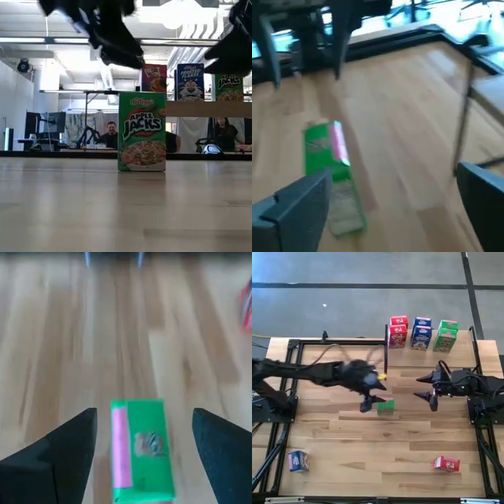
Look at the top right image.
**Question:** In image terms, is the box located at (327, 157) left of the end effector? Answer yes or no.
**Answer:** yes

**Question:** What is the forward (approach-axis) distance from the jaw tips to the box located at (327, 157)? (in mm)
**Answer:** 103 mm

